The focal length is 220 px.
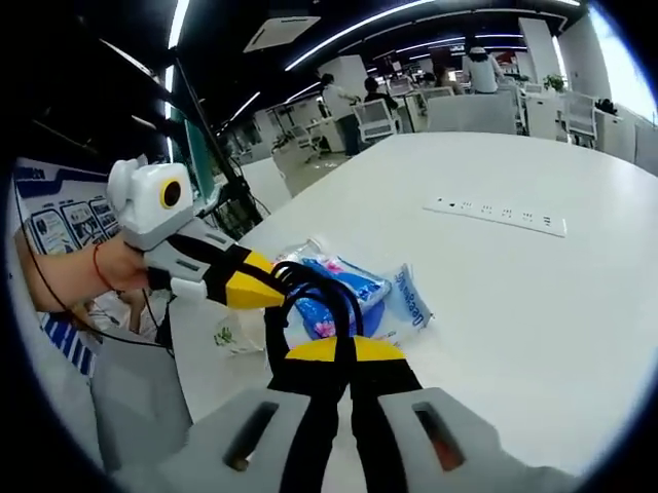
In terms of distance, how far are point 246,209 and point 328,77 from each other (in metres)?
3.478

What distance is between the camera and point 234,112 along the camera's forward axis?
434.9 cm

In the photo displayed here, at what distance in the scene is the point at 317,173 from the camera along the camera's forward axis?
364.0 centimetres

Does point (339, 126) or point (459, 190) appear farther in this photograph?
point (339, 126)

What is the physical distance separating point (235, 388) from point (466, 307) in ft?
1.064

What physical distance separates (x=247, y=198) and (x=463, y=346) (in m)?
0.718

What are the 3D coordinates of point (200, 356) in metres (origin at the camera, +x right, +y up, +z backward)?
(-0.251, -0.211, -0.292)

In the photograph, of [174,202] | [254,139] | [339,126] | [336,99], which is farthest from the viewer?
[254,139]

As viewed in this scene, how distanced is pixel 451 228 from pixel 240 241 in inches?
22.03

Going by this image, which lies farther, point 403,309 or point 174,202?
point 403,309

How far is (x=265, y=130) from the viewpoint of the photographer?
4.836 m

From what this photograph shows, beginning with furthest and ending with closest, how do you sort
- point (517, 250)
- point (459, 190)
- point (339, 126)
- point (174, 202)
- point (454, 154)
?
point (339, 126), point (454, 154), point (459, 190), point (517, 250), point (174, 202)

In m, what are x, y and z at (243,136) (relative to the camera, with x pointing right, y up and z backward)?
(-2.467, 2.688, -4.708)

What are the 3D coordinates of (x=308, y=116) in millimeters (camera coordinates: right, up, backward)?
(-770, 3143, -4811)

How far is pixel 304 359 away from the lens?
0.079 m

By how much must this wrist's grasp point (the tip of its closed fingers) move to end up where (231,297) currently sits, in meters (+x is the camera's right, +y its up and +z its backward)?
(-0.093, 0.012, -0.020)

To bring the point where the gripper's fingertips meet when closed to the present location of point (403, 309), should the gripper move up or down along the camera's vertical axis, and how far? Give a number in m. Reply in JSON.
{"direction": "down", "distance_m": 0.027}

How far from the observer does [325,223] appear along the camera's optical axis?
49.7 cm

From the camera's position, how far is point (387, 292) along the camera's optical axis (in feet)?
0.866

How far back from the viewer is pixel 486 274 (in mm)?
237

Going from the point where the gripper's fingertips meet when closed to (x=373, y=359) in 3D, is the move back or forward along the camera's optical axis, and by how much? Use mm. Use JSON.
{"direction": "back", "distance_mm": 48}

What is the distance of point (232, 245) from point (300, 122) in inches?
220.09

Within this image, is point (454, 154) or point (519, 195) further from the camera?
point (454, 154)

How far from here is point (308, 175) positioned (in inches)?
145.71

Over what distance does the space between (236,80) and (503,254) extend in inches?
220.46

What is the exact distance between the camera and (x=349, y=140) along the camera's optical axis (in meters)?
3.476

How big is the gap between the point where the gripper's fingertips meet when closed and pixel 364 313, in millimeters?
128
